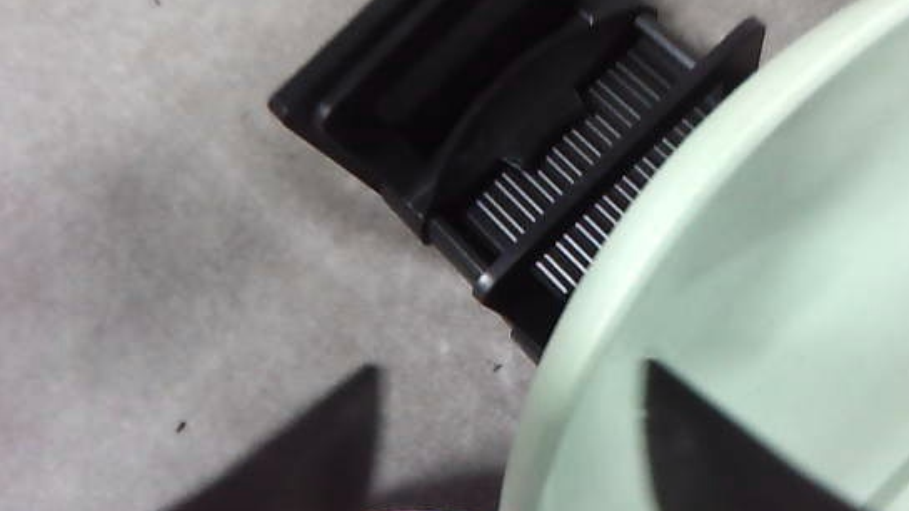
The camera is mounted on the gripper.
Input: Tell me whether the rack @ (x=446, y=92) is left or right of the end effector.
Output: left
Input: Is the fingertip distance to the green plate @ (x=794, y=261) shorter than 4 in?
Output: yes
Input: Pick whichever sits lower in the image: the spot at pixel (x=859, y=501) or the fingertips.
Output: the spot at pixel (x=859, y=501)
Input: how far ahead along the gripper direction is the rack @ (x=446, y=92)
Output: roughly 13.6 cm
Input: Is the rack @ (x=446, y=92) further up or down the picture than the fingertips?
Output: up
